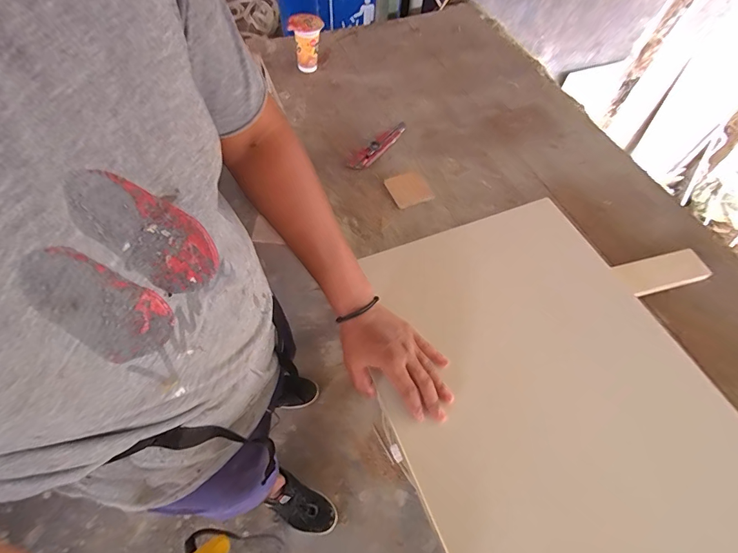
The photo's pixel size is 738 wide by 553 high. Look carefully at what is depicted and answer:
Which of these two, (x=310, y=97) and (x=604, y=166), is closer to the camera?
(x=604, y=166)

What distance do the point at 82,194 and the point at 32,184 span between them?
0.078 feet

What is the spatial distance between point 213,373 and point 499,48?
38.00 inches

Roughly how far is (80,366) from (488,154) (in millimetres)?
733

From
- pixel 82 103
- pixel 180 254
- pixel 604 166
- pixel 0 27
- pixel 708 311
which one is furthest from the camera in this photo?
pixel 604 166

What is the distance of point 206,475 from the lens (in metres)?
0.468

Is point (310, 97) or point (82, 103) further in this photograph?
point (310, 97)

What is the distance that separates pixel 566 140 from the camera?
0.762 m

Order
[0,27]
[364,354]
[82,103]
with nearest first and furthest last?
[0,27]
[82,103]
[364,354]

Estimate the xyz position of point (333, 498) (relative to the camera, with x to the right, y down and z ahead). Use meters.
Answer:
(-0.105, 0.650, 1.124)

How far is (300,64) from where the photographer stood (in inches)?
34.02

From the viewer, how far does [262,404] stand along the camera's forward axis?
0.505m

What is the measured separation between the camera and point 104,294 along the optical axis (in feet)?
0.732

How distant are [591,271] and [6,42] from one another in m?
0.656

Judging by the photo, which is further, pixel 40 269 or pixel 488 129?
pixel 488 129

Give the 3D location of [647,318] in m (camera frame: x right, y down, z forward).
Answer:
(0.391, 0.059, 0.540)

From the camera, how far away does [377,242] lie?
0.629m

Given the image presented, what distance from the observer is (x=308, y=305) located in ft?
4.642

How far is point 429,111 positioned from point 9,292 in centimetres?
80.0

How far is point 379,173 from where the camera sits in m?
0.713

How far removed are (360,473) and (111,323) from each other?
109.9 cm

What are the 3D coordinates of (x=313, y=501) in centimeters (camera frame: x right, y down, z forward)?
(-15.5, 63.2, 108.1)

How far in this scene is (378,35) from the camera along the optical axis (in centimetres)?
98.1
